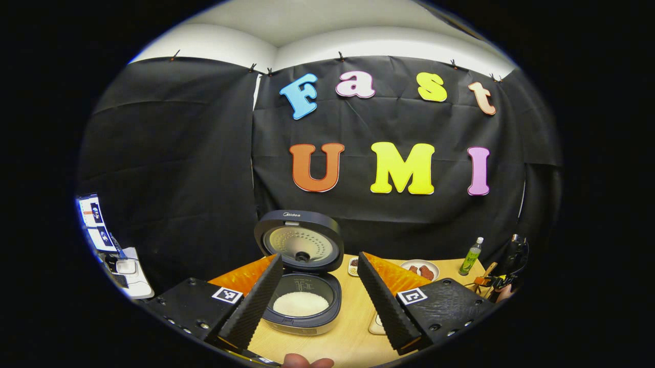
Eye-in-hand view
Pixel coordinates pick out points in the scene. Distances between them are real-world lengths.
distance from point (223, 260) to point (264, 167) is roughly 72.1 centimetres
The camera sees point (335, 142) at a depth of 84.0 centimetres.
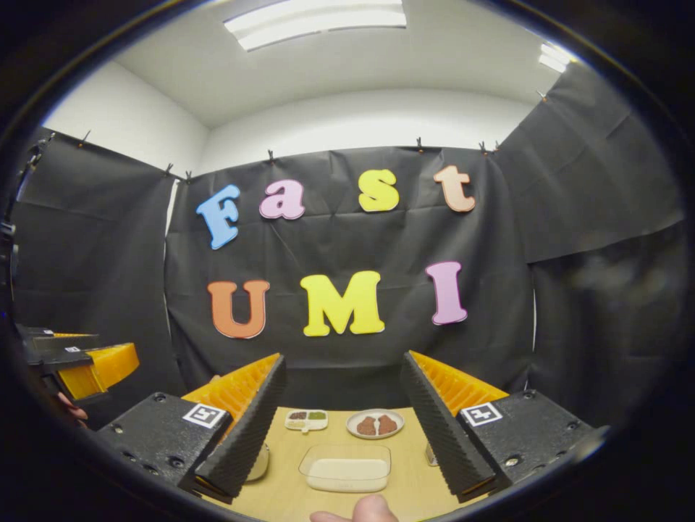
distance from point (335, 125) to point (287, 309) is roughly 172.4 centimetres
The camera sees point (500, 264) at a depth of 97.2 centimetres.
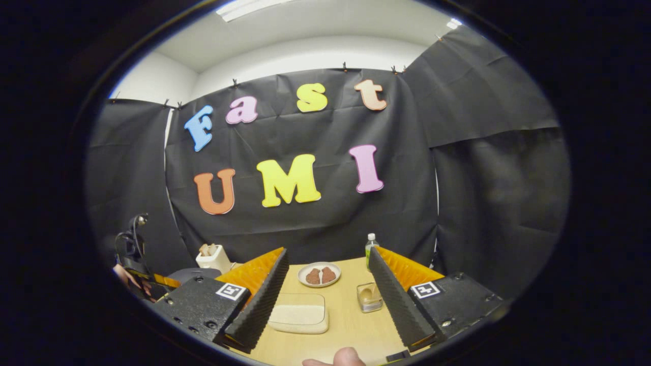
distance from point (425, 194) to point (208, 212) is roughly 142.3 centimetres
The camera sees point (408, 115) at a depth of 95.2 centimetres.
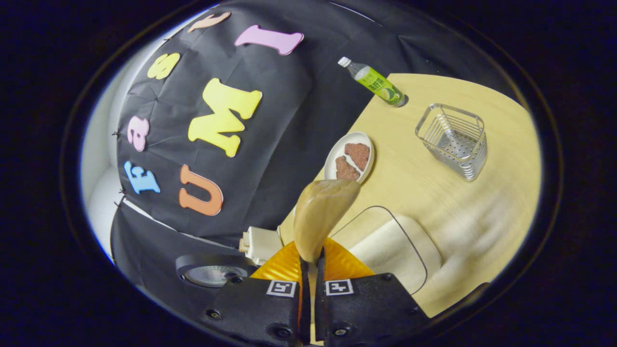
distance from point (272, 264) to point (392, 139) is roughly 39.4 centimetres
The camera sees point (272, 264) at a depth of 9.1 centimetres.
